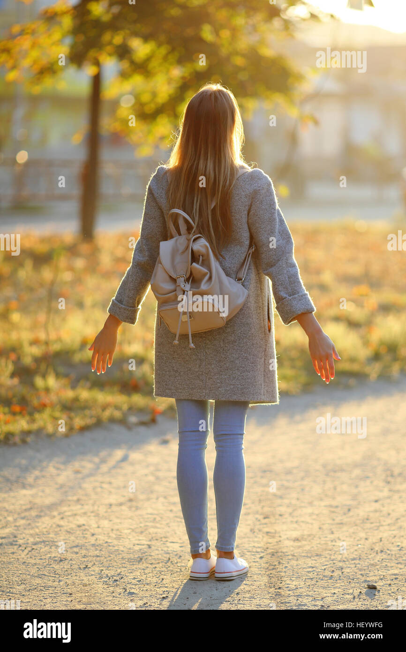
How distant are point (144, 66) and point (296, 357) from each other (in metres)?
4.48

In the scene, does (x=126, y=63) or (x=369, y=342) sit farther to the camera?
(x=126, y=63)

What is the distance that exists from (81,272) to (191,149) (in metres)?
7.50

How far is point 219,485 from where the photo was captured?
3.03 metres

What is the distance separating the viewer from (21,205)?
22.4m

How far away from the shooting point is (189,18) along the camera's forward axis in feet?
27.7

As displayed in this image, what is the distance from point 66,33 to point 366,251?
6.33 meters

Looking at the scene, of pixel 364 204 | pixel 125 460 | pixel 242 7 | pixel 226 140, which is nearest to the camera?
pixel 226 140

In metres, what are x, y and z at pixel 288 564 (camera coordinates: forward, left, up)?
(3.26, -0.35, -0.99)

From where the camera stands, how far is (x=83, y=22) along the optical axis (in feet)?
28.1

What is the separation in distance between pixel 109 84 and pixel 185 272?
9861 millimetres

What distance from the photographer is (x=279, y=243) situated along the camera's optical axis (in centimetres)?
290

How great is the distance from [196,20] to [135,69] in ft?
4.00

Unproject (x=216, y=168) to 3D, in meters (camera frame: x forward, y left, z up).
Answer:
(2.87, -0.05, 0.57)

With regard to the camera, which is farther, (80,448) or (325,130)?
(325,130)

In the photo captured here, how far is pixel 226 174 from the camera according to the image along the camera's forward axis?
2.87 metres

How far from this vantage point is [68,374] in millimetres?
6316

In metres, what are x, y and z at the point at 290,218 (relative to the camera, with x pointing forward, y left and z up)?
(20.34, -2.26, 2.77)

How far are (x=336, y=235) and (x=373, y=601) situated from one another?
12.8 meters

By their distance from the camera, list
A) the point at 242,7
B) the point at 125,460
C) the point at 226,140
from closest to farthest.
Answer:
the point at 226,140 < the point at 125,460 < the point at 242,7

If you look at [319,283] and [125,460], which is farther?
[319,283]

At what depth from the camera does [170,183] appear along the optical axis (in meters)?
2.96

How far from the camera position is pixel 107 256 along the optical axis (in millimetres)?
11445
